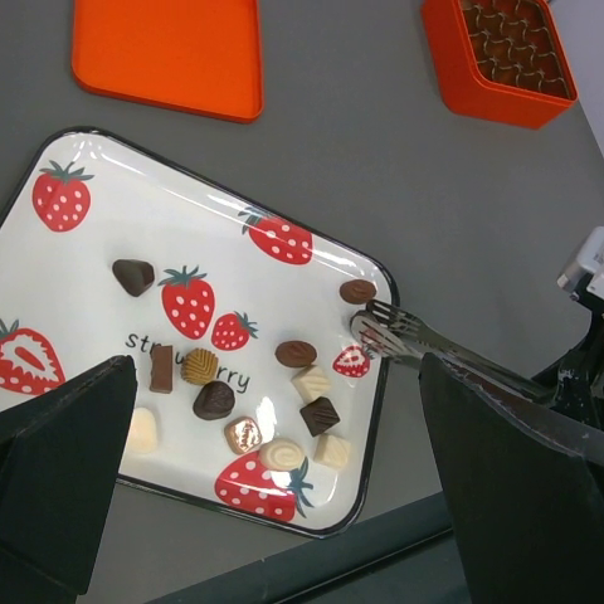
Q: How far are the tips of the gripper jaws from the dark oval chocolate near [214, 402]? Report lengths in cm. No need to be exact.
A: 25 centimetres
Q: Is the white strawberry tray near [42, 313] less than 50 centimetres from where the fingers end? True or false?
A: true
